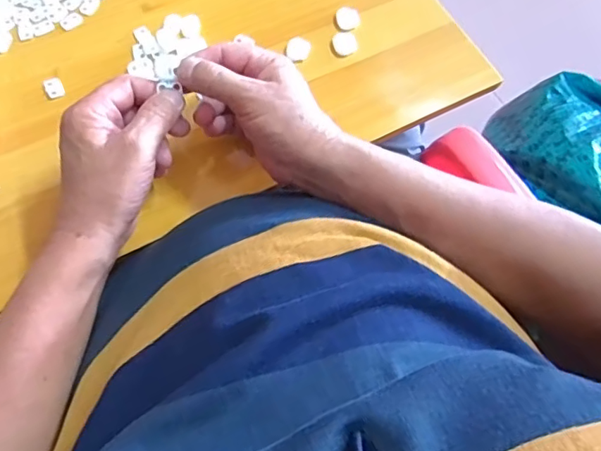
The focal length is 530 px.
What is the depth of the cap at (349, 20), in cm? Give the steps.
Edges: (333, 19), (360, 19)
Actual span ≈ 2.5 cm
Span in pixels = 360 - 333 = 27 px
Depth = focal length × actual span / span in pixels = 530 × 2.5 / 27 = 49.1 cm
